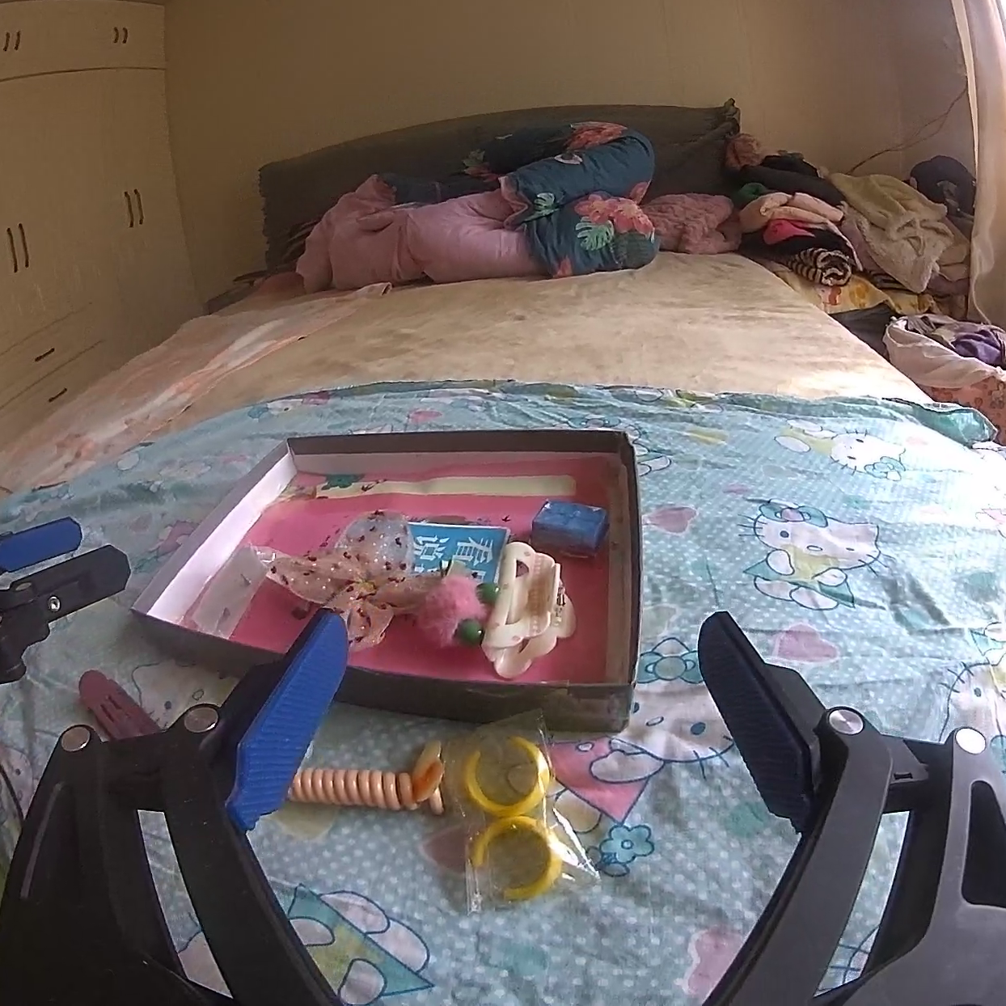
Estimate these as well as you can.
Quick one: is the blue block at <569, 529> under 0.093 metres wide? Yes
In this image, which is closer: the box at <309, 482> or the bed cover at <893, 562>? The bed cover
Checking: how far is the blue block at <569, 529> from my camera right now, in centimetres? 30 centimetres
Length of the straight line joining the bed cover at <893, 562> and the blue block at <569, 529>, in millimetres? 225 millimetres
